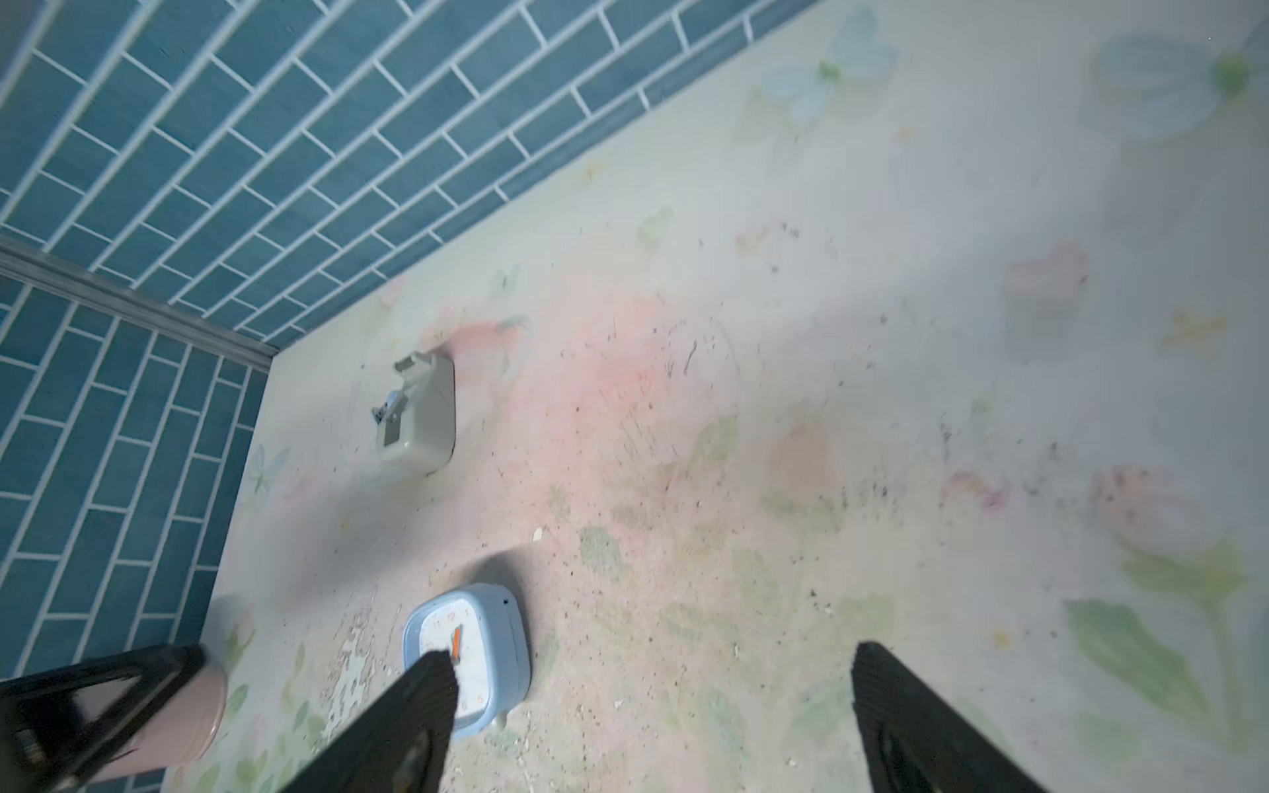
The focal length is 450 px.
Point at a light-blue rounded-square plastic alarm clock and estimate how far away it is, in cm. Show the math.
Pixel: (469, 623)
Edge pixels: (436, 598), (512, 707)
Size in the image = √((512 − 436)² + (707 − 598)²) = 133 px
Actual size ≈ 9.5 cm
Depth = focal length × actual size ÷ size in the image = 450 × 9.5 ÷ 133 = 32.1 cm
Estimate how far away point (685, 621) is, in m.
0.300
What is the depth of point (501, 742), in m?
0.333
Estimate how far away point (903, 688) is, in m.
0.078
